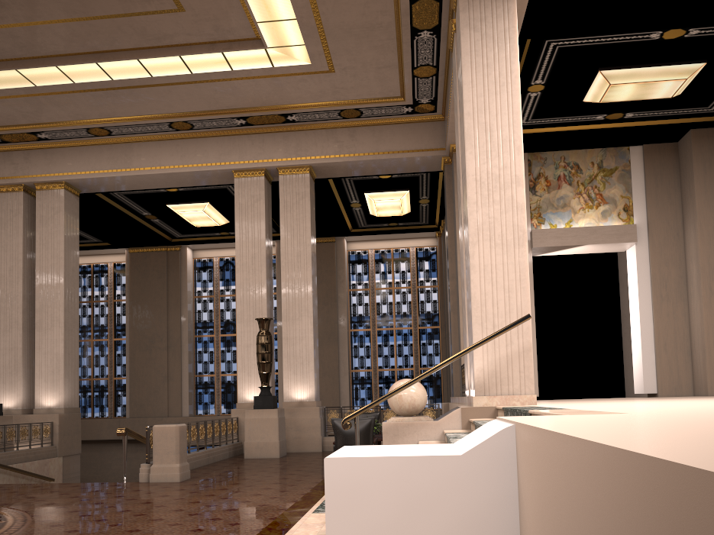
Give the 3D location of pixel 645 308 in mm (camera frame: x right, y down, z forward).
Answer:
(6072, 874, 14226)

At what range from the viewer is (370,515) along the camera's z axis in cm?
313

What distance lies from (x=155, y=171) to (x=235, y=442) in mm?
6424

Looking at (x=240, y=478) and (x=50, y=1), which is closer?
(x=240, y=478)

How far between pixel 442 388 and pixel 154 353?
9503 mm

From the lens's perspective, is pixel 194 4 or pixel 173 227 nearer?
pixel 194 4

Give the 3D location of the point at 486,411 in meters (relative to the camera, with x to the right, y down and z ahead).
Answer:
(1.53, 1.70, 7.84)

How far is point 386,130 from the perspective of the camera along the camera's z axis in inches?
602

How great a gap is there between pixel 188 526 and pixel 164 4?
8626 mm

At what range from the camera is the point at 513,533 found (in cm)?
305

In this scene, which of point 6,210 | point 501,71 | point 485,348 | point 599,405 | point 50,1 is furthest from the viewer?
point 6,210

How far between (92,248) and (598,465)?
2304 cm

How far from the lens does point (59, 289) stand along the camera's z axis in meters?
15.5

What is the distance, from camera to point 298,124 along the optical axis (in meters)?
15.4

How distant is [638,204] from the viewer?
48.1 feet

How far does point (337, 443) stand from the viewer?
9.48m

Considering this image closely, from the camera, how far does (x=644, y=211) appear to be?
1461 cm

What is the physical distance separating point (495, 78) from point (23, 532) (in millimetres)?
7187

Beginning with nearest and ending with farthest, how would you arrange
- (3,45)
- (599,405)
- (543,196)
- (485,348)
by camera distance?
1. (599,405)
2. (485,348)
3. (3,45)
4. (543,196)

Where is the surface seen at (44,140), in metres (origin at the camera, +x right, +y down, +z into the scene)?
(-7.16, -2.90, 15.84)

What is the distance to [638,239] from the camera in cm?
1452

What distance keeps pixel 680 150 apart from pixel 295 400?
9.74m

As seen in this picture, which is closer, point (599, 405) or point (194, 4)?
point (599, 405)
